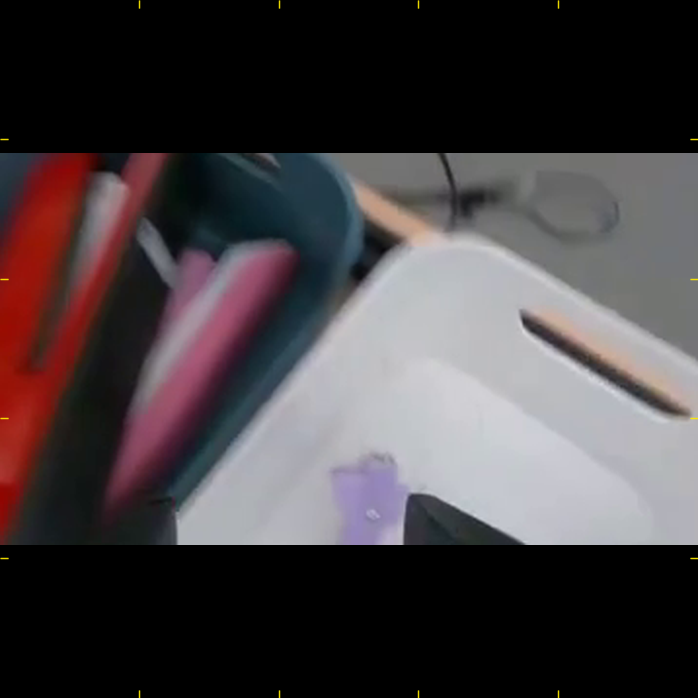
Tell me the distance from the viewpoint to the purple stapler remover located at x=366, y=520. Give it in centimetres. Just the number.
24.9
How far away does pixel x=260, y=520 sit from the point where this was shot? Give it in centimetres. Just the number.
24.4
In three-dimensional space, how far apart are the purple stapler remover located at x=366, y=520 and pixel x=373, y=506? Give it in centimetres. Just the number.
0.6
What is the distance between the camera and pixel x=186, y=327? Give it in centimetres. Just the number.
24.7
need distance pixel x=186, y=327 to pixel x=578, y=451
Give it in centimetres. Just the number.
15.8
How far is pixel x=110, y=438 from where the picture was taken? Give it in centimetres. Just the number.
21.2
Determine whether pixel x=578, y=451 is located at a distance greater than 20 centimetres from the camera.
yes
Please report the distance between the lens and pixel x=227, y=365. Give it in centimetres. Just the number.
25.1
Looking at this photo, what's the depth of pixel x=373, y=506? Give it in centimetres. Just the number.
25.0
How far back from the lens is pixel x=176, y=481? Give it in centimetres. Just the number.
23.4
